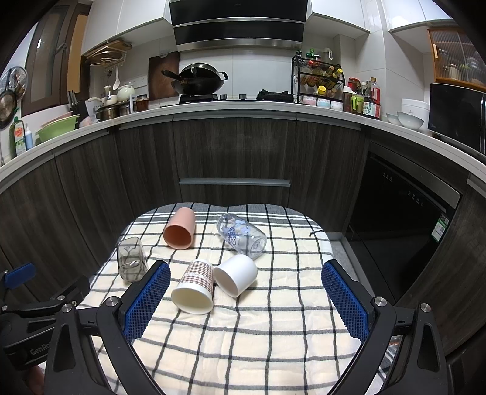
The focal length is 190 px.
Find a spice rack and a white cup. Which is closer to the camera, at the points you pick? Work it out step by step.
Spice rack: pixel (317, 77), depth ≈ 96.9 cm
White cup: pixel (236, 275), depth ≈ 31.0 cm
Compare the depths: 31.0 < 96.9
Closer: white cup
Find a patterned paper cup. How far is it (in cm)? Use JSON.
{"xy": [194, 287], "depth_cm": 27.2}
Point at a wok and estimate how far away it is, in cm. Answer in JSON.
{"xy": [197, 81], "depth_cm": 83.5}
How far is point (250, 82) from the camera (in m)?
1.158
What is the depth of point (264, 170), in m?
0.932
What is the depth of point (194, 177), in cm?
96.0
